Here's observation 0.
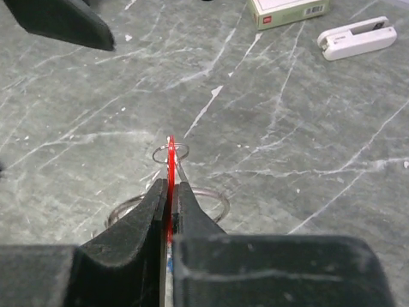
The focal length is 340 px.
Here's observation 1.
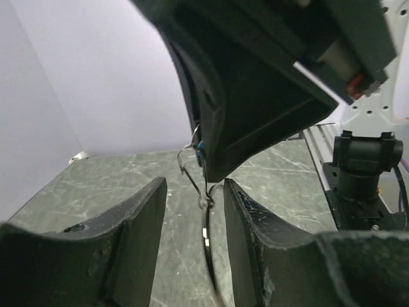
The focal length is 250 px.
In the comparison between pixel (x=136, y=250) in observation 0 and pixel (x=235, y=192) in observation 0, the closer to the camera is pixel (x=136, y=250) in observation 0.
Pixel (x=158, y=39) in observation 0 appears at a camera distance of 20.9 inches.
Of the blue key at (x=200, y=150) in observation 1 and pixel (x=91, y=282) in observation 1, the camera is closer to pixel (x=91, y=282) in observation 1.
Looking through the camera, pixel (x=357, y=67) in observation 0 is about 19.4 inches away.
